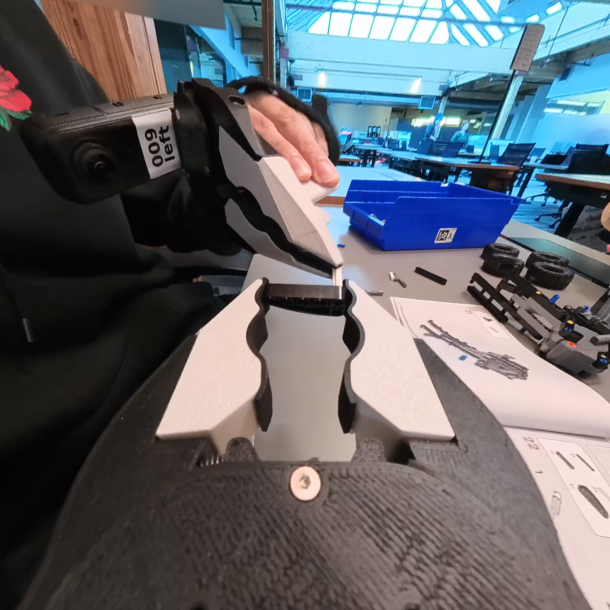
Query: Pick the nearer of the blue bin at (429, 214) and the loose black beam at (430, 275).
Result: loose black beam
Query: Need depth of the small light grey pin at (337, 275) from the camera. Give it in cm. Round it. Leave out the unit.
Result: 13
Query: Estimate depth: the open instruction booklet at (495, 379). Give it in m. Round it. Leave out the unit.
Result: 0.20
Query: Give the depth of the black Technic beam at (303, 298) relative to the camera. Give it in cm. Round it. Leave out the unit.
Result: 12
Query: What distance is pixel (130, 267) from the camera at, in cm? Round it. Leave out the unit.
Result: 27
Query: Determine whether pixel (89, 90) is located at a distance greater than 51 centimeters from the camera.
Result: no
